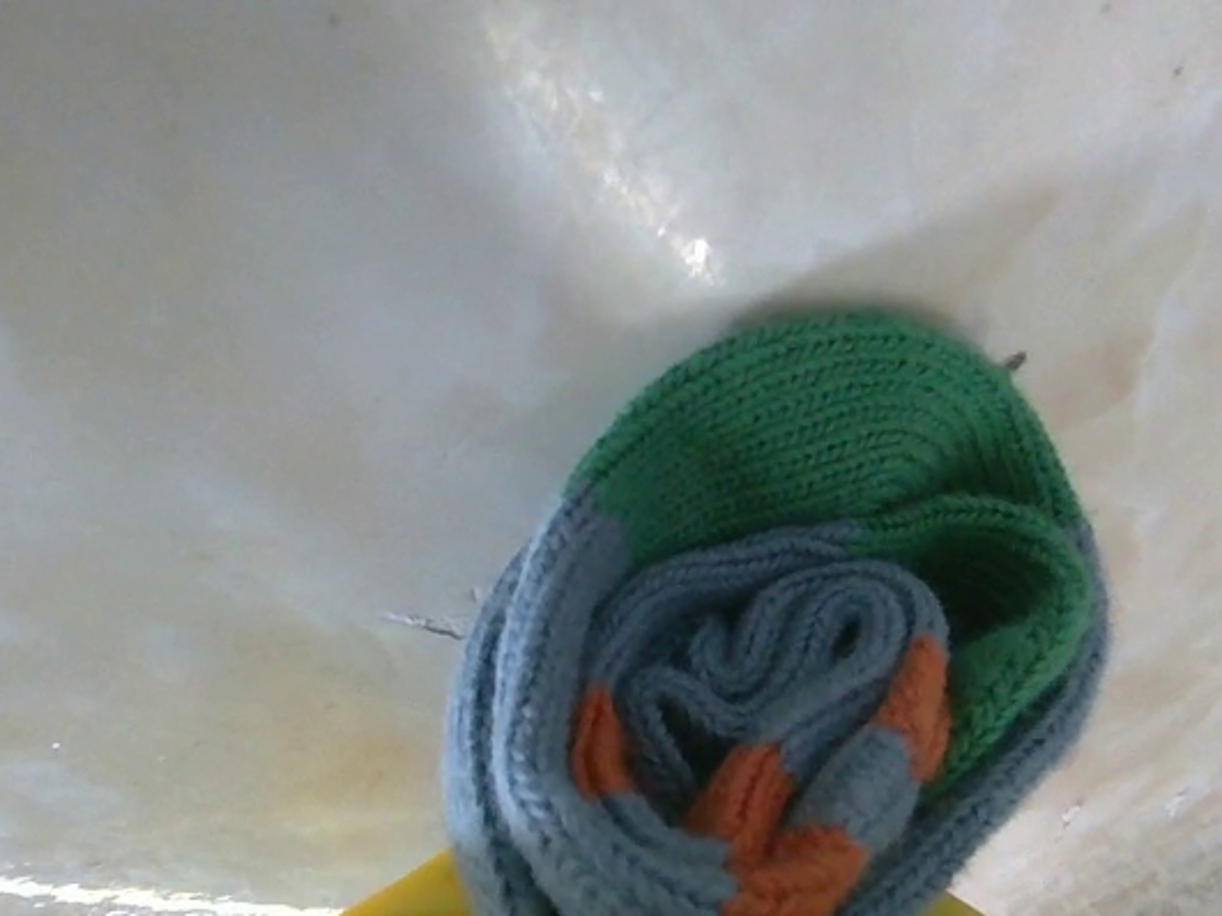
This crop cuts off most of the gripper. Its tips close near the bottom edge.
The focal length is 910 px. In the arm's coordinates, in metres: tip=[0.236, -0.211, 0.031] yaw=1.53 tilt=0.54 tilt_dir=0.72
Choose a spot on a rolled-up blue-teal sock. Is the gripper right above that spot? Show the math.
Rolled-up blue-teal sock: at (783, 691)
Where the gripper would land: (590, 726)
Error right in the image ≈ 0.011 m
Error up in the image ≈ 0.029 m
Image right, in the arm's axes = (cos(yaw), sin(yaw)) = (cos(1.53), sin(1.53)) = (0.041, 0.999)
Image up, in the arm's axes = (-sin(yaw), cos(yaw)) = (-0.999, 0.041)
Move = error right × image right + error up × image up = 0.011 × (0.041, 0.999) + 0.029 × (-0.999, 0.041) = (-0.029, 0.012) m
New position = tip + move = (0.236, -0.211) + (-0.029, 0.012) = (0.207, -0.199) m
Distance to move = √((-0.029)² + 0.012²) = 0.031 m
Lined up (within 0.02 m)? 0.031 ≥ 0.02, so no
